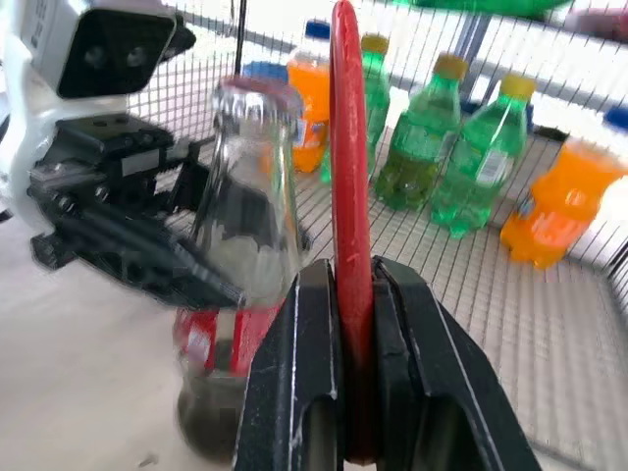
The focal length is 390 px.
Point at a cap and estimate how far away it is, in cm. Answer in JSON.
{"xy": [517, 87], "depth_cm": 33.9}
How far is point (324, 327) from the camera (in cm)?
6.4
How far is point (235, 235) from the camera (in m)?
0.134
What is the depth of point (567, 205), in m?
0.348
